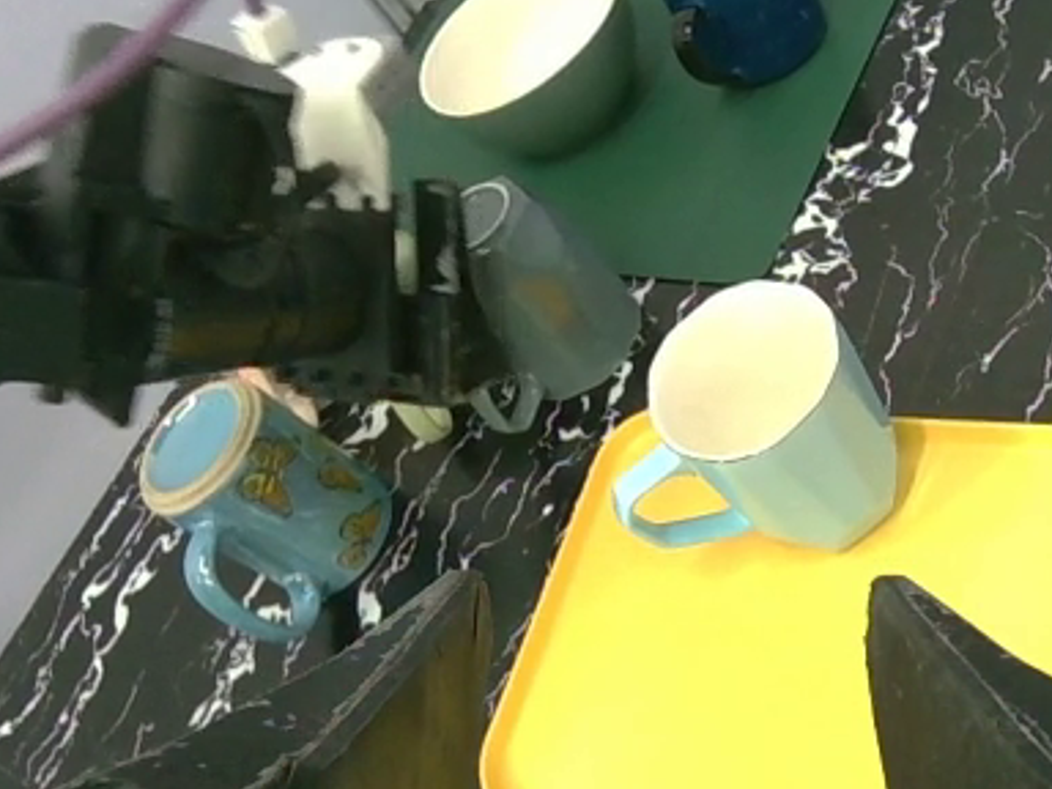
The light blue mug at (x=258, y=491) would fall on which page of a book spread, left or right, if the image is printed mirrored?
right
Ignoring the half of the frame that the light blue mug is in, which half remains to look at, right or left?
right
